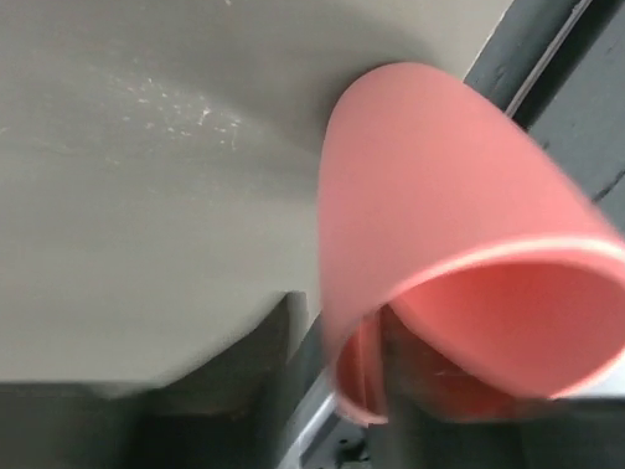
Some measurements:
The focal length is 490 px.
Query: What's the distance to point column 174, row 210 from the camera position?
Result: Roughly 0.198 meters
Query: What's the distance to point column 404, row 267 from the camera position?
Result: Roughly 0.093 meters
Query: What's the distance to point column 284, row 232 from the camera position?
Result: Roughly 0.216 meters
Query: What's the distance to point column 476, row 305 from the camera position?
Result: Roughly 0.152 meters
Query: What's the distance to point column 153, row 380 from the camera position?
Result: Roughly 0.267 meters
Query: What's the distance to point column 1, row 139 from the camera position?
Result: Roughly 0.167 meters
